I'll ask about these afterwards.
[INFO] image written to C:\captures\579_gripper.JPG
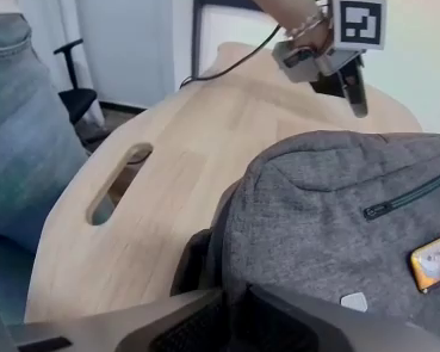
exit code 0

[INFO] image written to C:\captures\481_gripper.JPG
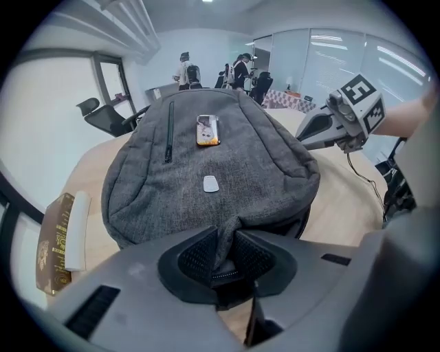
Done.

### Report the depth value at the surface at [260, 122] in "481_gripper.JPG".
187 mm

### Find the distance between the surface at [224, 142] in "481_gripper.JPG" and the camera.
173 mm

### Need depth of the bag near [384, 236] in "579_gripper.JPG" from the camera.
133 mm

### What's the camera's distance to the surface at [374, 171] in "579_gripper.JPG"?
166 mm

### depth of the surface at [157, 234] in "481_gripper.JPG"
104 mm

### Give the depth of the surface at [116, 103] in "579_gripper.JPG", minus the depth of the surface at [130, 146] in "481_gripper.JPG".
1449 mm

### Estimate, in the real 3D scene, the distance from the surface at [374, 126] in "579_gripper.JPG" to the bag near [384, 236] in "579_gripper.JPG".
329 mm

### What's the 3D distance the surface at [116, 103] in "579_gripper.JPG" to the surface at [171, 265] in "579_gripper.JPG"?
1918 mm

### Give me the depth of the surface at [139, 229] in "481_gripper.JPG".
104 mm

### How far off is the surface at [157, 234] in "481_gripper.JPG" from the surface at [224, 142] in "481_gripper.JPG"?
166 mm

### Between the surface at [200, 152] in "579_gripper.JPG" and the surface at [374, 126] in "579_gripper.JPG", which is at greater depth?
the surface at [374, 126] in "579_gripper.JPG"

